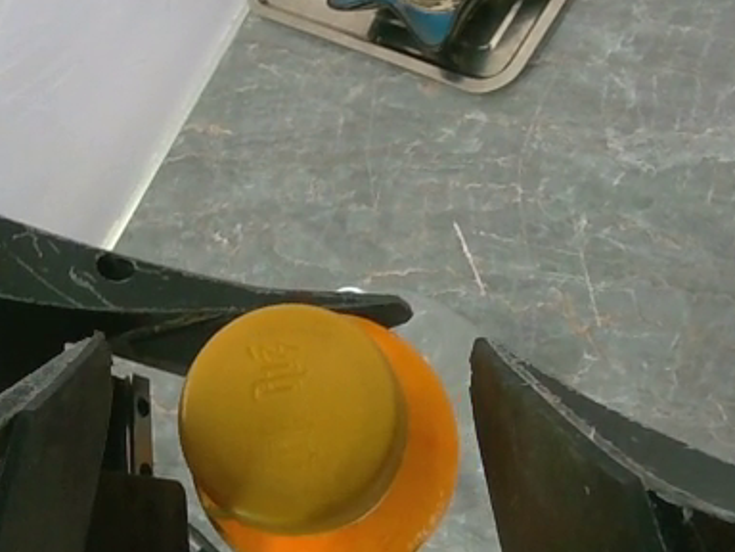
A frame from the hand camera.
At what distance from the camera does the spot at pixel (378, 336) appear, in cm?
16.5 centimeters
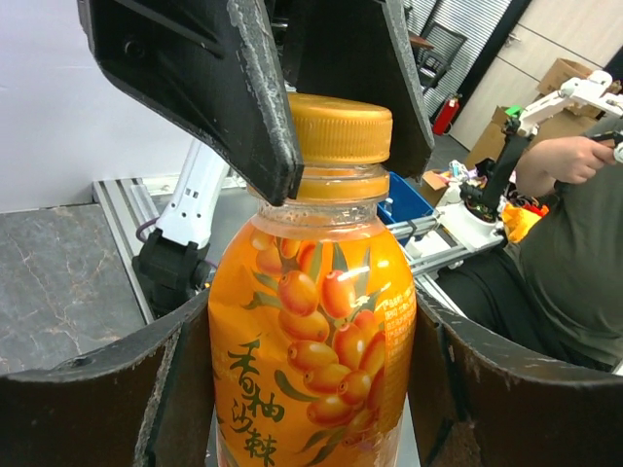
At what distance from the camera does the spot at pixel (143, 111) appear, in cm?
68.6 centimeters
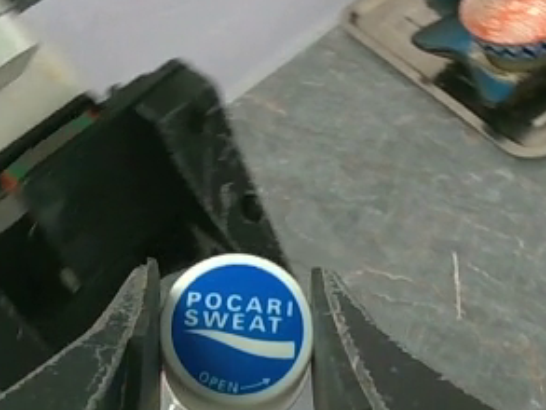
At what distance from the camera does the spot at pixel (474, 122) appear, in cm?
73.4 centimeters
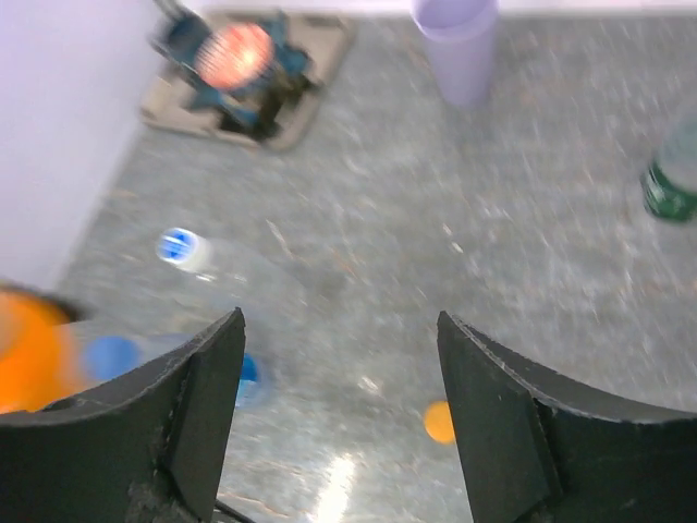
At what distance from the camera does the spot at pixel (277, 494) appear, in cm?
45.4 centimeters
